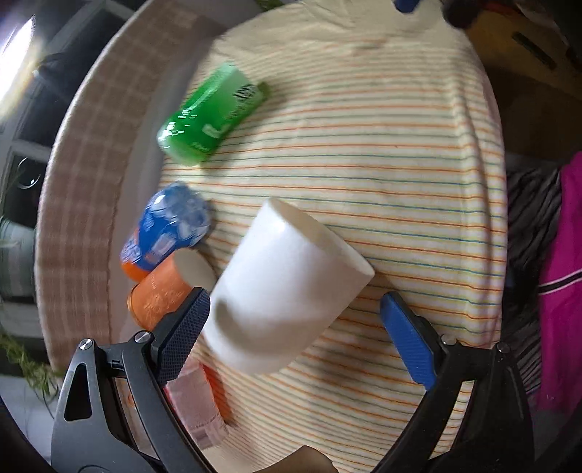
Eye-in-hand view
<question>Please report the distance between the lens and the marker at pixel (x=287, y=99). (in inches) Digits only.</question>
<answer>no marker in this image</answer>
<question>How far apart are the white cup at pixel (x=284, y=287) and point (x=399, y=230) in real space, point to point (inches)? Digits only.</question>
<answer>3.5</answer>
